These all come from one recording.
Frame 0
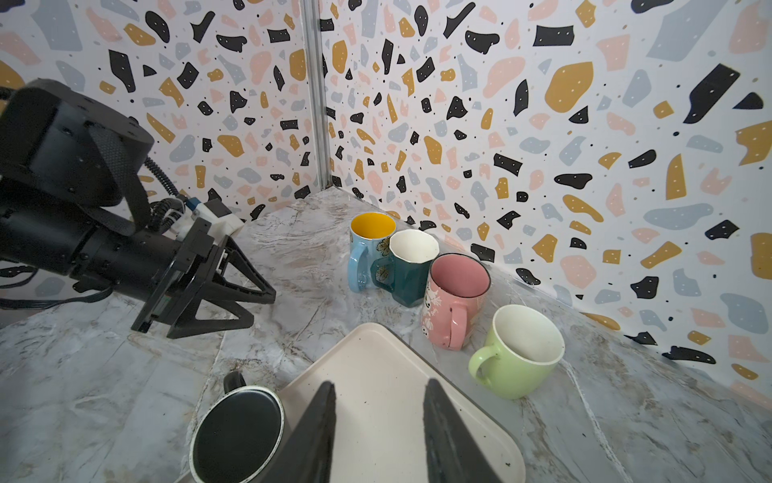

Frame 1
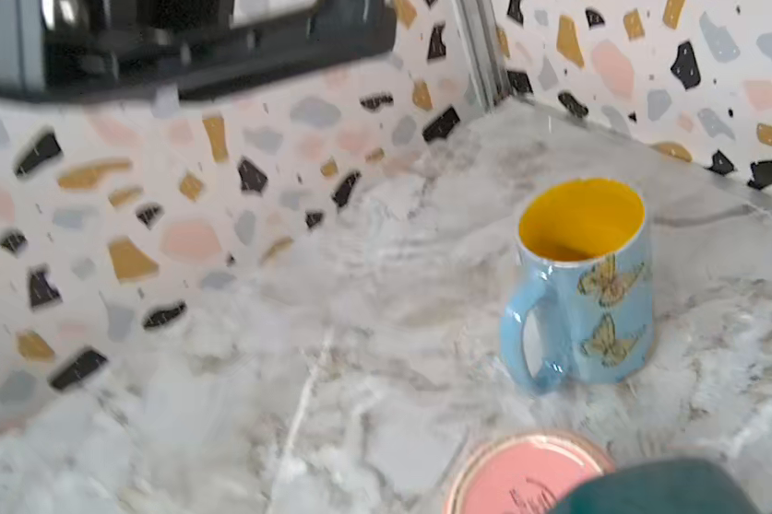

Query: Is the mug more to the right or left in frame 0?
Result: Right
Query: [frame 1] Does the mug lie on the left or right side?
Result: Right
